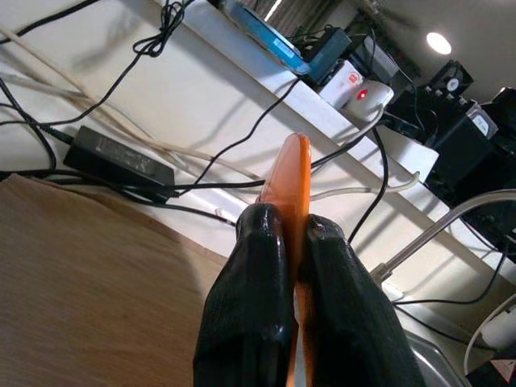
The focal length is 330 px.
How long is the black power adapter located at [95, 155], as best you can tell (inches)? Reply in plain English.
At its longest, the black power adapter located at [95, 155] measures roughly 4.6 inches.
